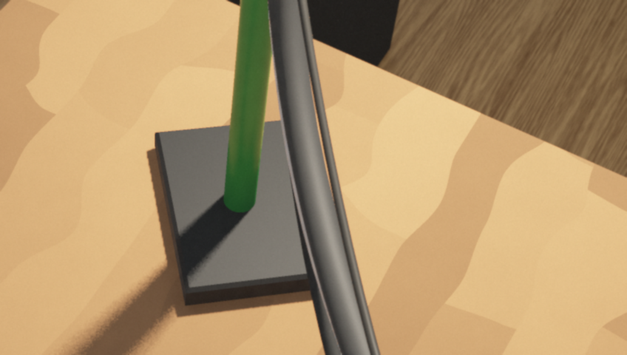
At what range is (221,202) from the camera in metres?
0.761

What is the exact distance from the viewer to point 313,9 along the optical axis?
1.906 m

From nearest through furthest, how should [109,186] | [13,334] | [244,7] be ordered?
[244,7], [13,334], [109,186]

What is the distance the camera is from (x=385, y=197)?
31.25 inches

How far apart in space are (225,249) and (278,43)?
0.177 meters

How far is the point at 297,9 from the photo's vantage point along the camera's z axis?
595mm

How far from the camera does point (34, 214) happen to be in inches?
30.03

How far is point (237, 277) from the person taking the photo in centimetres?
73.2

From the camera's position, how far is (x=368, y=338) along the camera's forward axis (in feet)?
1.675

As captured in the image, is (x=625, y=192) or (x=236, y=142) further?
(x=625, y=192)

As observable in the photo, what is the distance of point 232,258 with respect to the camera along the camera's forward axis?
739 mm

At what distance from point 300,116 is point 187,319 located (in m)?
0.184

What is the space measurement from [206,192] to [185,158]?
0.025 metres

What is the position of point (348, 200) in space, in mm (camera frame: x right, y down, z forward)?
(19, 13, 790)

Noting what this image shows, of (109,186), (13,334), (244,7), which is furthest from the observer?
(109,186)

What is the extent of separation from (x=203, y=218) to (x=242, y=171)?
3.8 cm

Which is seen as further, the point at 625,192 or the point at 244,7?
the point at 625,192

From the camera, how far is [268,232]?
752 mm

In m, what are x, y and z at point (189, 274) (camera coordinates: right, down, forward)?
(-0.062, 0.048, 0.731)

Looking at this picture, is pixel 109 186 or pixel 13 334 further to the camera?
pixel 109 186

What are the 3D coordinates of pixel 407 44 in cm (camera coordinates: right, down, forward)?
(13.9, -19.8, 216.3)

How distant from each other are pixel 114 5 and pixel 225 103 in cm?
10.0

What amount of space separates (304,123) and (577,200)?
26.9 cm
